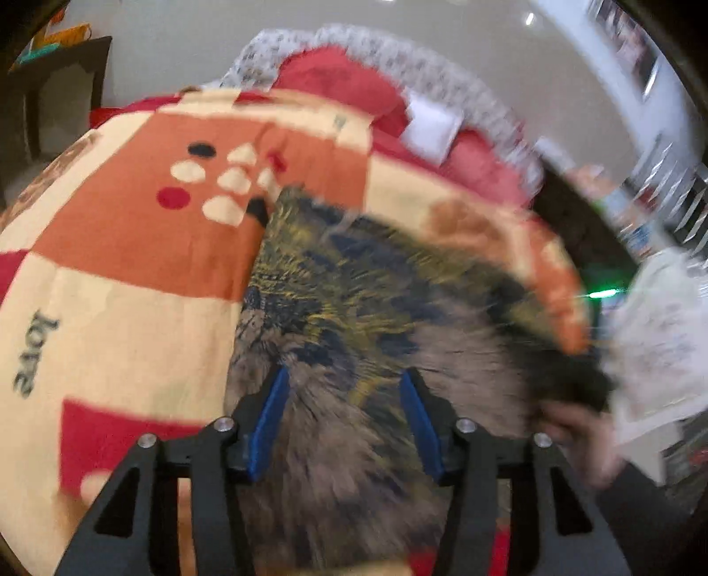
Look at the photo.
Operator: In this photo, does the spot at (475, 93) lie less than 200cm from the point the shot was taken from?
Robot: yes
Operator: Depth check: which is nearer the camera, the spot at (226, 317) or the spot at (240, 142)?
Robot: spot at (226, 317)
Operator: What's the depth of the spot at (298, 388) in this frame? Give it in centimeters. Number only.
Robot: 15.1
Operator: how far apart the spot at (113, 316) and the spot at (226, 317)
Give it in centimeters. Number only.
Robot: 7.8
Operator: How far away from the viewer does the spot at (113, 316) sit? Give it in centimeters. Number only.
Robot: 12.3
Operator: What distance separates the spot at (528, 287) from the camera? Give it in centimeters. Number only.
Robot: 31.1
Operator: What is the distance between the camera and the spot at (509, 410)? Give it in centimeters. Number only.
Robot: 19.4
